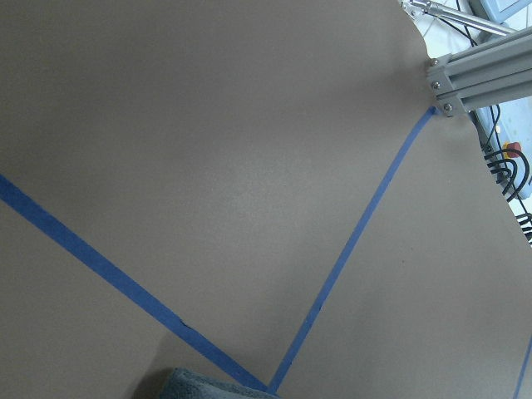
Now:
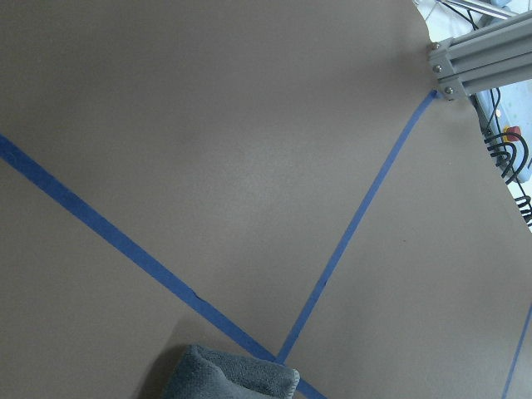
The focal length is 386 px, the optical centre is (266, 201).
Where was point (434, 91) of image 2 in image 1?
[432, 108]
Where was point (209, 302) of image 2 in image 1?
[196, 329]
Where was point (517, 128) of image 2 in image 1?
[517, 144]
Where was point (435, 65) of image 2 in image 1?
[433, 81]
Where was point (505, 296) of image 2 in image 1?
[508, 317]
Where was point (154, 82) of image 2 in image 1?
[140, 99]
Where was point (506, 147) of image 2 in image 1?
[507, 164]
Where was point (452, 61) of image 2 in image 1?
[451, 77]
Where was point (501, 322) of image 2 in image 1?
[504, 344]
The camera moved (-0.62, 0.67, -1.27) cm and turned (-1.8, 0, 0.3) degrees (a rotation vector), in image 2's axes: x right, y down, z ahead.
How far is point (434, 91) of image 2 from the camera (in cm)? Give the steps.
Same point in image 1: (432, 108)
Lens distortion: small
With the camera's turn undone = (432, 108) rotated by (1.8, 0, -0.3) degrees = (433, 94)
Parallax in y = 94 − 91 = 3 px, too small to triangulate
Depth ≈ 45.8 cm
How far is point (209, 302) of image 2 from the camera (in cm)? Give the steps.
Same point in image 1: (196, 329)
Lens distortion: small
With the camera's turn undone = (196, 329) rotated by (1.8, 0, -0.3) degrees = (197, 316)
Parallax in y = 316 − 302 = 14 px
Pixels from centre = 316 − 201 = 115 px
Depth = (focal length × move down − pixels from centre × move ahead) / parallax = (386 × 0.67 − 115 × (-1.27)) / 14 = (258.62 − (-146.05)) / 14 = 404.67 / 14 = 28.9 cm
